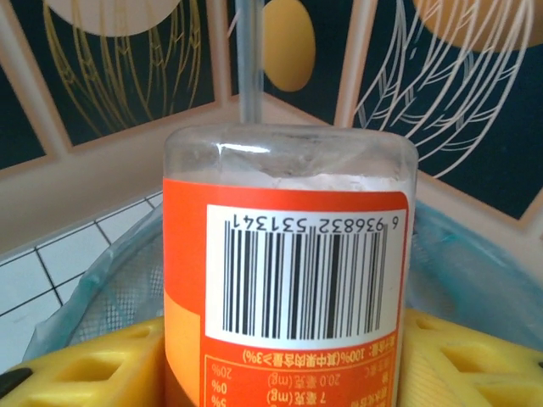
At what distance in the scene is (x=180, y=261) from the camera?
0.210ft

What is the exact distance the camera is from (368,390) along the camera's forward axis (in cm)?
6.3

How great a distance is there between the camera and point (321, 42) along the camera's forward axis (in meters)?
0.599

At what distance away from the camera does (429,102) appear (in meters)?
0.500

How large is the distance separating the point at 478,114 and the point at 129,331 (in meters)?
0.517

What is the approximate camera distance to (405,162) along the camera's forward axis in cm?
6.4

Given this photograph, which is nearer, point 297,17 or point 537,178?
point 537,178

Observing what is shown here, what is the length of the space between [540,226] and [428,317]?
1.641ft

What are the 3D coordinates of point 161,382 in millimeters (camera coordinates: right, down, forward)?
(-25, 40, 75)

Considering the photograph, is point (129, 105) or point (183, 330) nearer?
point (183, 330)

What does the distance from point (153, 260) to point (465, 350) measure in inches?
7.24

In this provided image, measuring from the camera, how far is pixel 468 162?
49.4cm

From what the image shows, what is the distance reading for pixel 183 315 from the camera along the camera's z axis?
0.064 metres

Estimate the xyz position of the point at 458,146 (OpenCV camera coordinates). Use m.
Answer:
(0.279, -0.091, 0.495)

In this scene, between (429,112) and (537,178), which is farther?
(429,112)

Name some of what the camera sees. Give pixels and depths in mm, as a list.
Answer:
- bottle (288, 271): 58 mm

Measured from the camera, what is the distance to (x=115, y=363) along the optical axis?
0.069 metres

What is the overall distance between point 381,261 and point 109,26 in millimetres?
634
